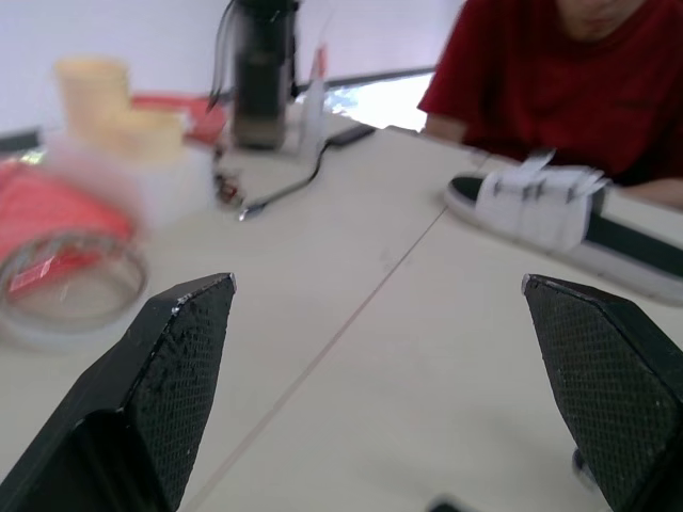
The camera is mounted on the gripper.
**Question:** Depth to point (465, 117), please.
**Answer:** 32.9 inches

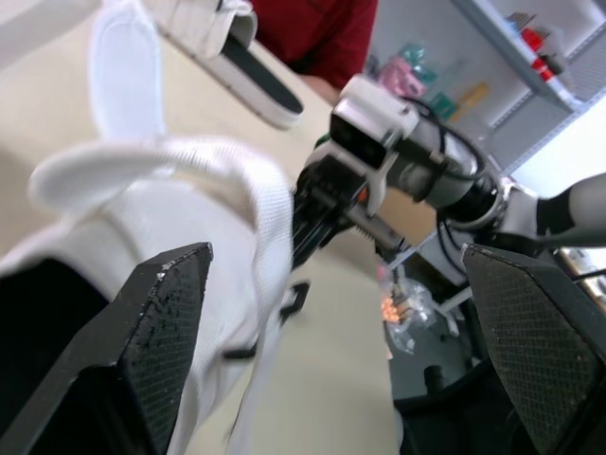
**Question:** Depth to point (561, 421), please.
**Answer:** 2.5 inches

